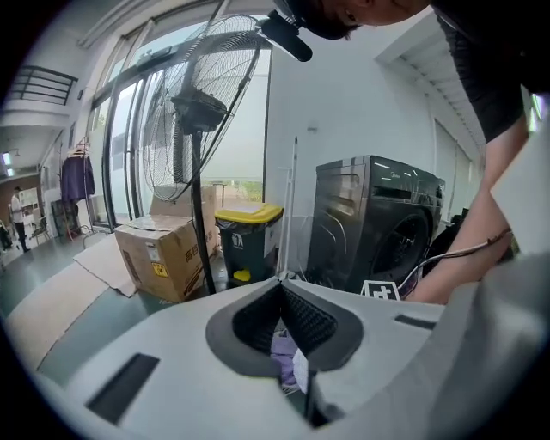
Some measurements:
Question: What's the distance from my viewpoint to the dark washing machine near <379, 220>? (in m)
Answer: 0.356m

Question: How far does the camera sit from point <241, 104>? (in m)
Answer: 1.047m

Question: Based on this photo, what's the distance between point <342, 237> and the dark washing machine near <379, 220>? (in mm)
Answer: 162mm

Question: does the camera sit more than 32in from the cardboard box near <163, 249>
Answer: nope

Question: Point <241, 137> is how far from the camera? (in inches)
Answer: 45.1in

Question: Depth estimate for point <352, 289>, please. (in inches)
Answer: 17.0in

